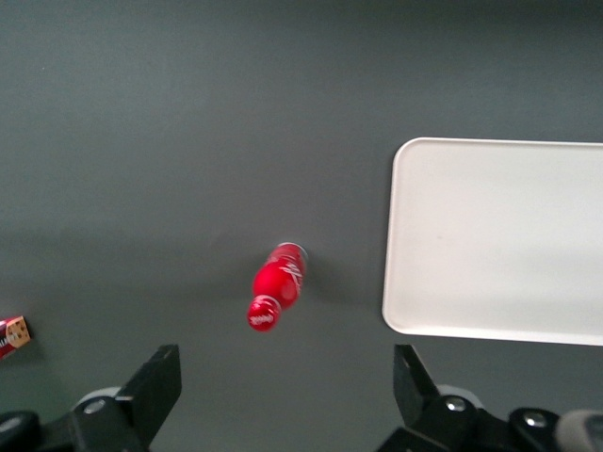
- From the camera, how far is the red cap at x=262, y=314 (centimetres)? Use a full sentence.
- The range from the camera to the red cap at x=262, y=314 is 30.6cm.
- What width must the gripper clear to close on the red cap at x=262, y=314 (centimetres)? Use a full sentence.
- A gripper closing on the red cap at x=262, y=314 needs an opening of about 2.7cm.
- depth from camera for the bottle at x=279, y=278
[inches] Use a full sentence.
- The bottle at x=279, y=278 appears at a camera distance of 13.9in.
